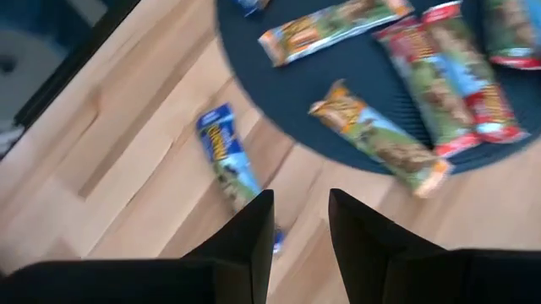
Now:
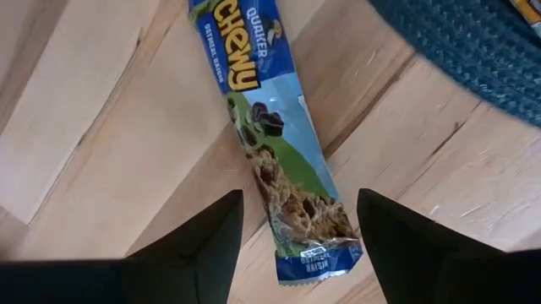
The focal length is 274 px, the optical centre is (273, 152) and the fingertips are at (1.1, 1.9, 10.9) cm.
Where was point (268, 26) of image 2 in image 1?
[230, 135]
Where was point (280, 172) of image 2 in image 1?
[238, 194]
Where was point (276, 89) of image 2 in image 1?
[235, 159]
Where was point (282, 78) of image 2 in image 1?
[237, 154]
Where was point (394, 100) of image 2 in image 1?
[289, 162]
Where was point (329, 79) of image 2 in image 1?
[259, 156]
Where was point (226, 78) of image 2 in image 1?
[212, 156]
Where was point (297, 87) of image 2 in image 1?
[243, 158]
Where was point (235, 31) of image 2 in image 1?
[216, 138]
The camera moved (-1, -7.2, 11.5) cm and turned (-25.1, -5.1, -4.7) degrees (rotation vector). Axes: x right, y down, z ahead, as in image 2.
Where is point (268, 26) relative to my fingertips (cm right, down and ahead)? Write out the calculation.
Match in image 1: (230, 135)
Lens distortion: small, but the point shifts too little to triangulate reliably
Estimated depth ≈ 9.5 cm
Right of the camera = (x − centre x) × depth / focal length = (268 − 273) × 9.5 / 274 = -0.2 cm
Down from the camera = (y − centre y) × depth / focal length = (26 − 152) × 9.5 / 274 = -4.4 cm
Offset = (right, down, depth) − fingertips = (-0.2, -4.4, 9.5) − (1.1, 1.9, 10.9) = (-1.3, -6.3, -1.4) cm
Would closing now pinch that exact spot? no
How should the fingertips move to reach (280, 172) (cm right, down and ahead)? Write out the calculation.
Match in image 1: (238, 194)
Lens distortion: small
Without the rotation = (238, 194) rotated by (25.1, 5.1, 4.7) degrees = (264, 70)
Shift in y = 70 − 172 = -102 px
Pixels from centre = 70 − 152 = -82 px
Depth = (focal length × move down − pixels from centre × move ahead) / shift = (274 × (-7.2) − (-82) × 11.5) / (-102) = (-1972.8 − (-943)) / (-102) = -1029.8 / (-102) = 10.1 cm
Right of the camera = (x − centre x) × depth / focal length = (280 − 273) × 10.1 / 274 = 0.3 cm
Down from the camera = (y − centre y) × depth / focal length = (172 − 152) × 10.1 / 274 = 0.7 cm
Offset = (right, down, depth) − fingertips = (0.3, 0.7, 10.1) − (1.1, 1.9, 10.9) = (-0.8, -1.2, -0.8) cm
Would closing now pinch that exact spot? maybe
